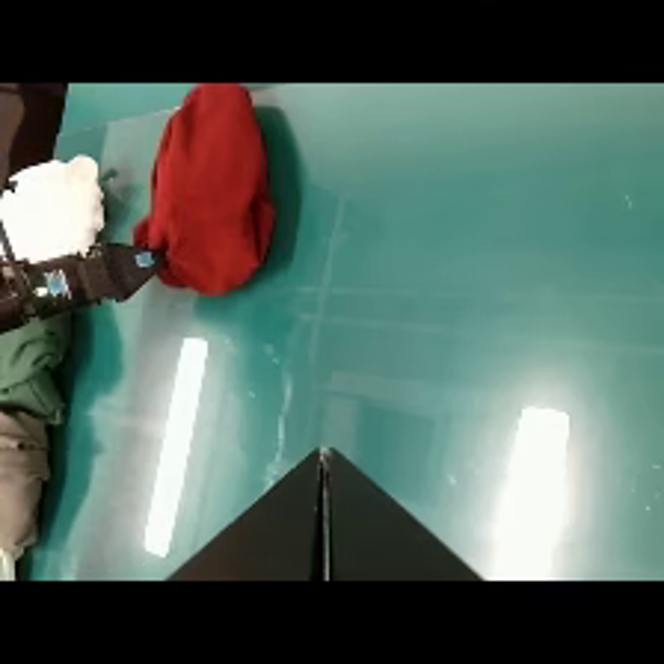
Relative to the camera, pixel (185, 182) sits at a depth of 0.65 metres.
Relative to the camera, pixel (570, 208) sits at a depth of 0.51 metres.
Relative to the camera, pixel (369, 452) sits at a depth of 0.60 metres.
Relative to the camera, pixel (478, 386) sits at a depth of 0.54 metres.
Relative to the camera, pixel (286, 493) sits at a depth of 0.14 metres.
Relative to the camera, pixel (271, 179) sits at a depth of 0.72 metres.
